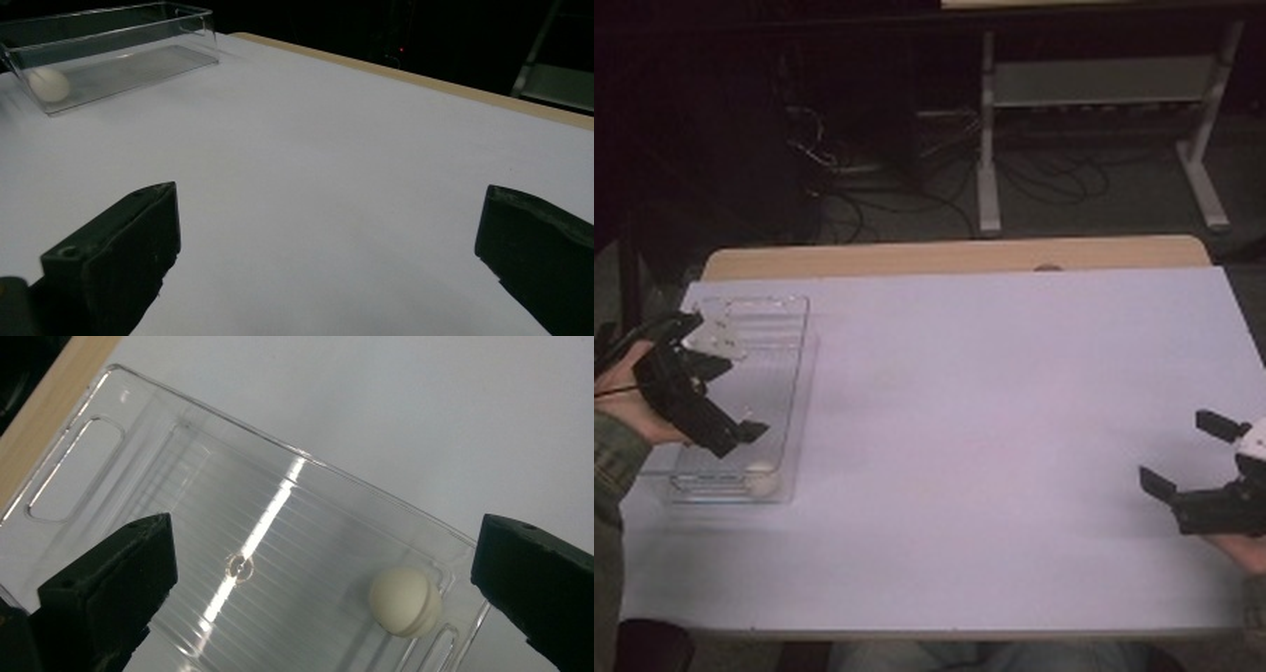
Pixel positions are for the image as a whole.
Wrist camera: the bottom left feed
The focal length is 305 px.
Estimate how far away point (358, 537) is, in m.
0.220
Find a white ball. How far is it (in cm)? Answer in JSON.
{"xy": [405, 600], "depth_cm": 16.6}
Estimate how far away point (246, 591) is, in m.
0.230
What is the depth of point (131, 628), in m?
0.066
